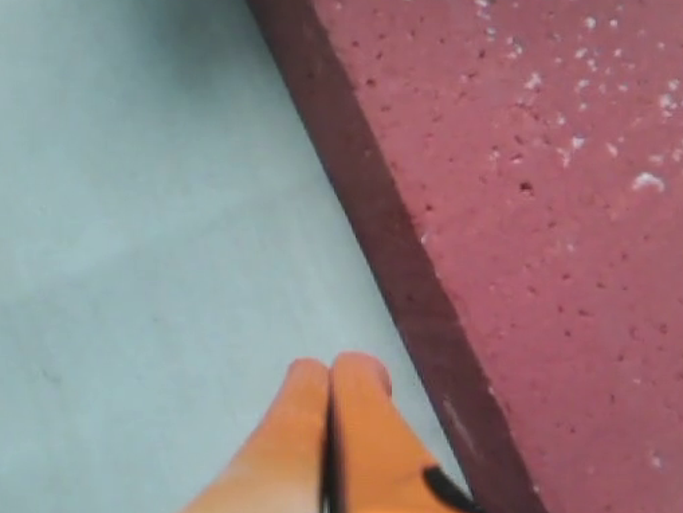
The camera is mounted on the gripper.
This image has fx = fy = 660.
From the lens, the spot at pixel (252, 86) is about 16.7 centimeters away.
From the lens, the spot at pixel (168, 365) is about 15.9 centimeters away.
From the lens, the spot at pixel (82, 159) is about 15.8 centimeters away.
